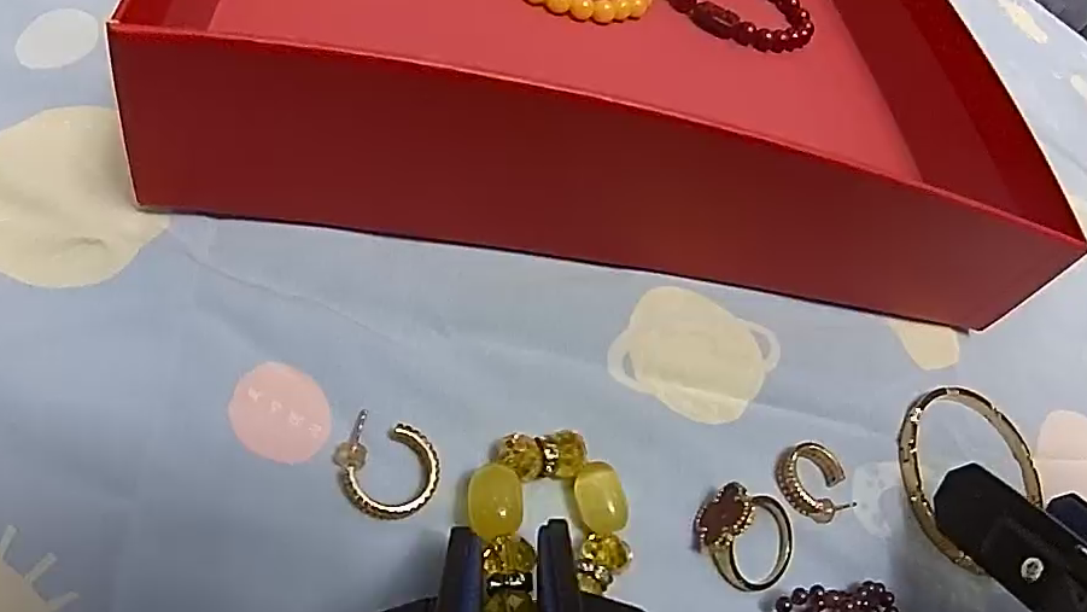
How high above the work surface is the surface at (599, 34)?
Its height is 0.0 cm.

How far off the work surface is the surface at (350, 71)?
It's 4.6 cm up.

